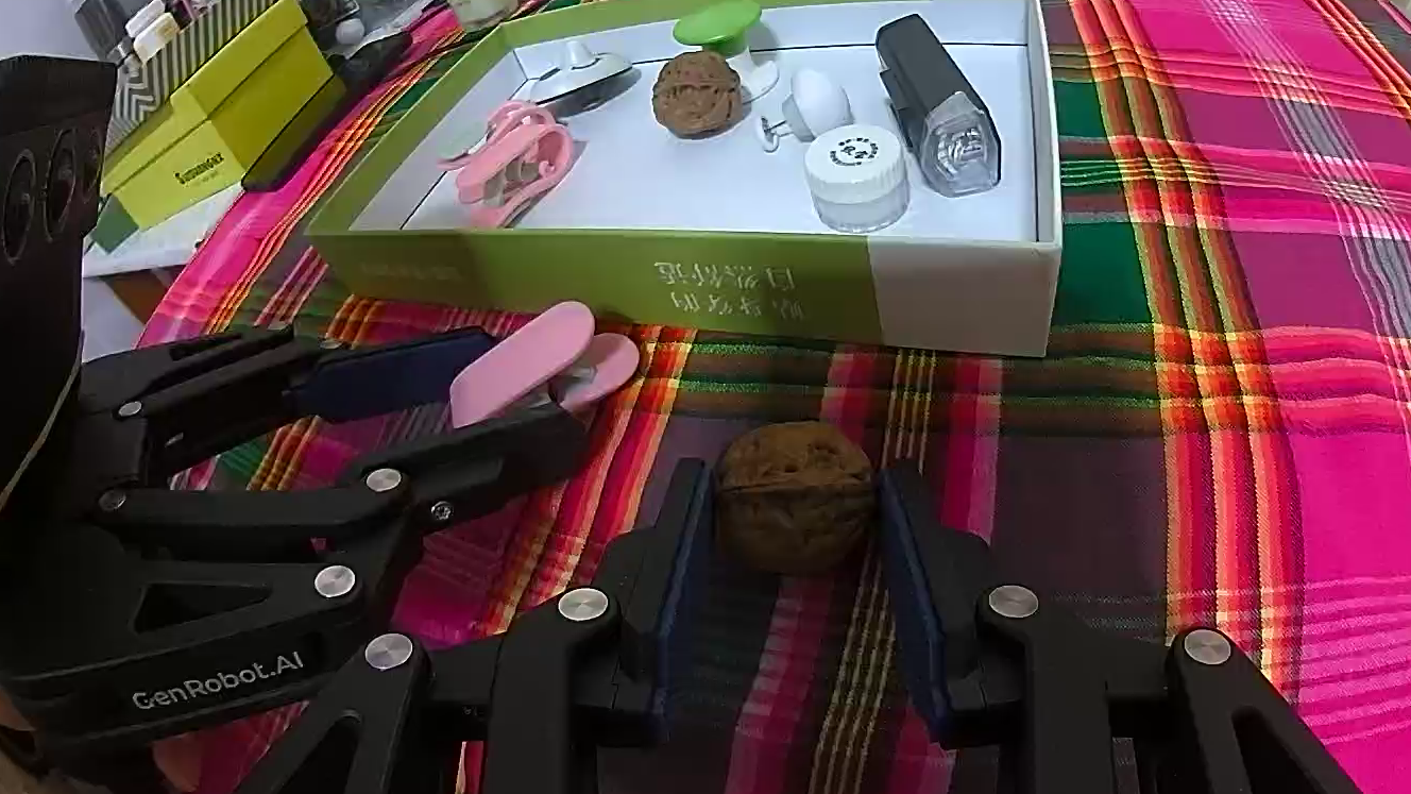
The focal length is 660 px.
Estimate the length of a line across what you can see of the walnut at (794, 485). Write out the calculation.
Physical span ≈ 2.9 cm
Endpoints: (790, 422), (801, 576)
Span in pixels = √((801 − 790)² + (576 − 422)²) = 154 px
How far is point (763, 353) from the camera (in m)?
0.156
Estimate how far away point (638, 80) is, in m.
0.261
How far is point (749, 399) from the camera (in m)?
0.149
